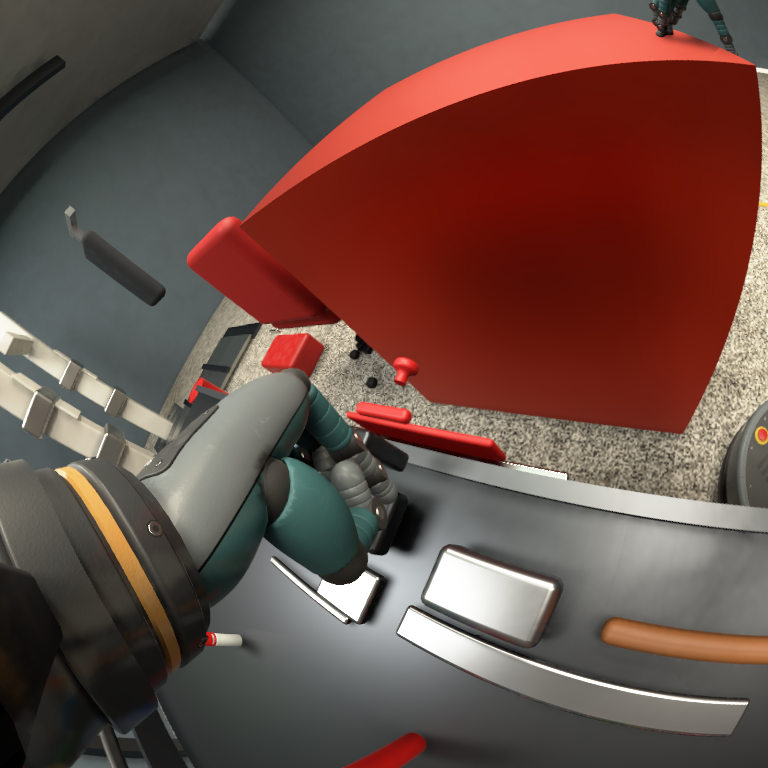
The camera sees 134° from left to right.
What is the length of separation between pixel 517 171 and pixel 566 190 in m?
0.073

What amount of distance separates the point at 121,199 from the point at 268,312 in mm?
4564

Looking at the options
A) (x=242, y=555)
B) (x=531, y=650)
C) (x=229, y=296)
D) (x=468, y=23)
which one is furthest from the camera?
(x=468, y=23)

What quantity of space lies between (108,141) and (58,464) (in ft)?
15.637

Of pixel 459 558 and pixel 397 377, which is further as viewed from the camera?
pixel 397 377

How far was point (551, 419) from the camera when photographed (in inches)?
40.60

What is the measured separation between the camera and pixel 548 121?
0.874 feet

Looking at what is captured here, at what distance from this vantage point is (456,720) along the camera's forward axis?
143mm

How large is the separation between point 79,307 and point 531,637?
5218 millimetres

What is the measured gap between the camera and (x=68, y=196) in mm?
2482

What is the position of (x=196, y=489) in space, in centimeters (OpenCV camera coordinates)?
(-4.6, 2.6, 6.8)

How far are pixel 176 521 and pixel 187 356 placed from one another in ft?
17.044

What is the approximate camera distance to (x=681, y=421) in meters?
0.666

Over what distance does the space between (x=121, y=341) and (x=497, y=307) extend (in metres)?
4.880

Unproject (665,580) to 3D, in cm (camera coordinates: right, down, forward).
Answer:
(17.7, 12.4, 12.5)

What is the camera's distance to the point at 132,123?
2.842 metres

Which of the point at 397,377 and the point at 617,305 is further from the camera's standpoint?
the point at 617,305

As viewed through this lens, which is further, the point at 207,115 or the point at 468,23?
the point at 207,115

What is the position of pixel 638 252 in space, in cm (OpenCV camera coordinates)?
(38.5, -19.9, 36.2)

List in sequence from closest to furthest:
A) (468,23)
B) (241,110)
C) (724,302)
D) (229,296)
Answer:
(724,302), (229,296), (468,23), (241,110)

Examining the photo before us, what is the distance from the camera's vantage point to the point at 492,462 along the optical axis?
42.4 centimetres

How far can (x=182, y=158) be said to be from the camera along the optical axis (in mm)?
3667

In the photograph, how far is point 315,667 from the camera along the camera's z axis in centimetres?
22.4
